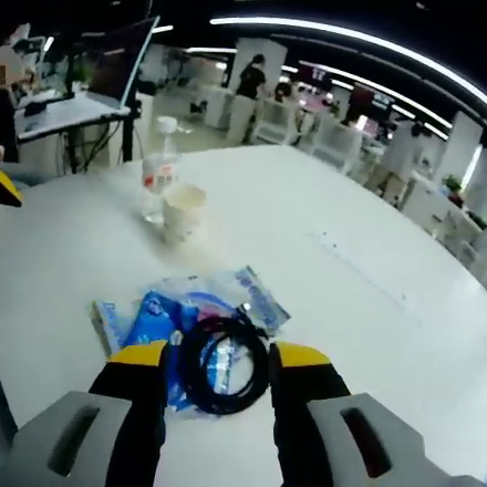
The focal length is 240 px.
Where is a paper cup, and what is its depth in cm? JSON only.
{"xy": [185, 199], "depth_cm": 33.1}
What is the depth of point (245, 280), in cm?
31.7
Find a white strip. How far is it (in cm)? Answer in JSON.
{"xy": [372, 83], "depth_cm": 307.9}
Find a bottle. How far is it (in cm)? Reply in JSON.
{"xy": [157, 165], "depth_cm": 33.7}
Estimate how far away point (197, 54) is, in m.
3.813
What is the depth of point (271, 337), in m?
0.269
